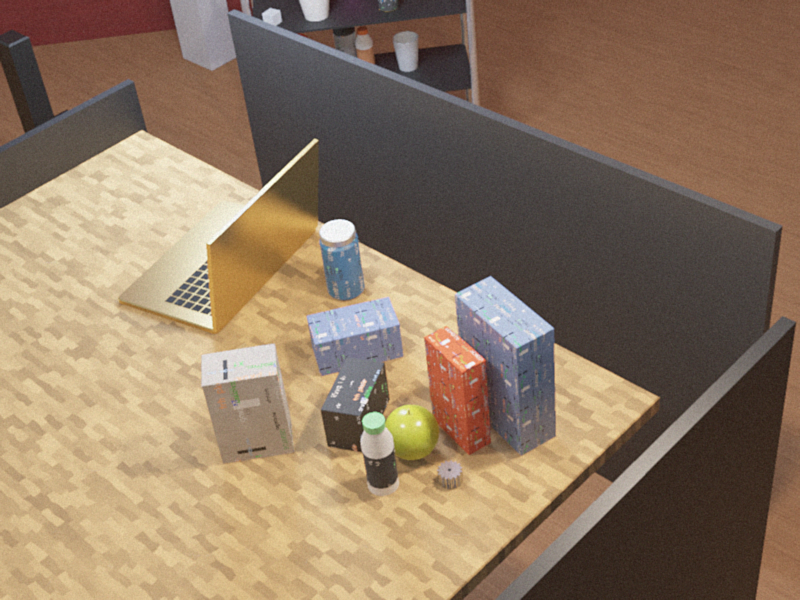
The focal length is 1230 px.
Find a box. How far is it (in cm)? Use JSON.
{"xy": [247, 403], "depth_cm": 175.1}
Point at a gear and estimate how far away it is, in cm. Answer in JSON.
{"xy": [450, 475], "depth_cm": 173.3}
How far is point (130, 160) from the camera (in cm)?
249.5
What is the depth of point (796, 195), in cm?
325.8
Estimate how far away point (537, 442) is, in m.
1.782
